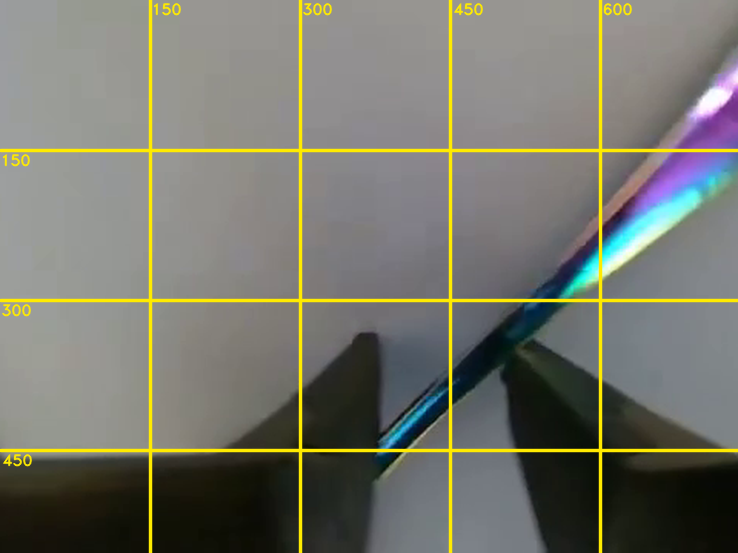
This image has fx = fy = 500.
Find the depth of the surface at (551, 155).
9.5 cm

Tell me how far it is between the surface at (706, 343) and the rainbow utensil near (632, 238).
2.9 cm

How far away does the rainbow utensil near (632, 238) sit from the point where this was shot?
9.6 cm

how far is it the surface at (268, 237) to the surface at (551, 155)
5.9 cm

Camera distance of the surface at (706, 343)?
10.0 cm

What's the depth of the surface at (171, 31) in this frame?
9.8 cm

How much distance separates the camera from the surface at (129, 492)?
3.6 cm

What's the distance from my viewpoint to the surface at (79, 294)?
11.2 cm

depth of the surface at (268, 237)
10.5 cm

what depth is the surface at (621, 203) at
9.5 cm

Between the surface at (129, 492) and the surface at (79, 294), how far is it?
9.0 cm

